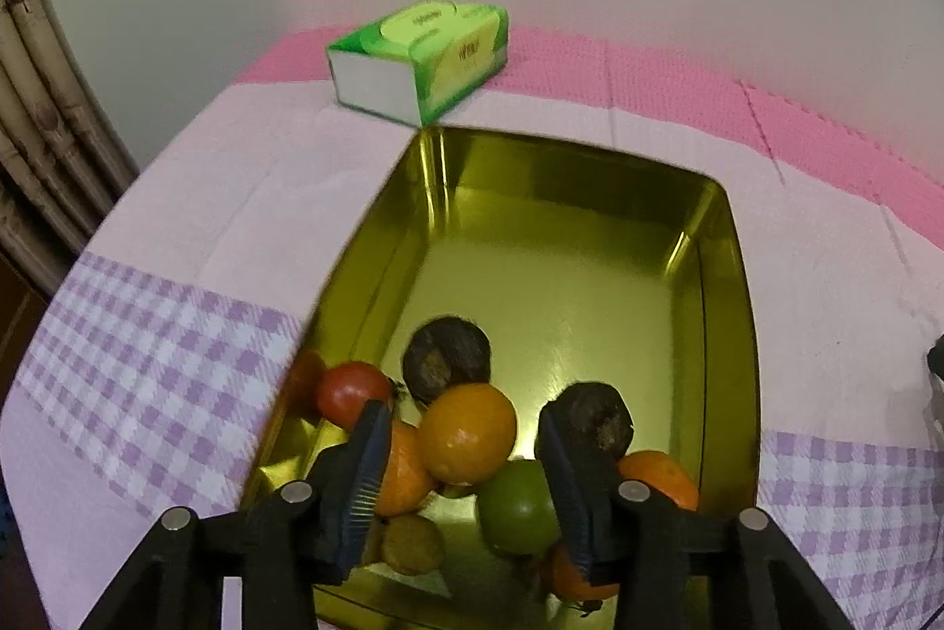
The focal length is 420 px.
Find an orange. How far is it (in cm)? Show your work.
Position in the image: (468, 430)
Opposite edges: (467, 383), (467, 484)
Size in the image = 484 - 383 = 101 px
True size ≈ 3.6 cm
Distance from the camera = focal length * true size / size in the image = 420 * 3.6 / 101 = 15.0 cm
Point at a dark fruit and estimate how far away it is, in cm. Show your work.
Position in the image: (446, 353)
Opposite edges: (402, 372), (488, 340)
Size in the image = sqrt((488 - 402)^2 + (372 - 340)^2) = 92 px
True size ≈ 3.9 cm
Distance from the camera = focal length * true size / size in the image = 420 * 3.9 / 92 = 17.8 cm
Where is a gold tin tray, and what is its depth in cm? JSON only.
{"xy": [594, 263], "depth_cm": 22.5}
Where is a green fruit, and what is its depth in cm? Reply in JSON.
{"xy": [518, 519], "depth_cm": 13.1}
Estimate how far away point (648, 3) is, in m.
0.328
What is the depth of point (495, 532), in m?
0.134
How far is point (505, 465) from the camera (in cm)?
14.4
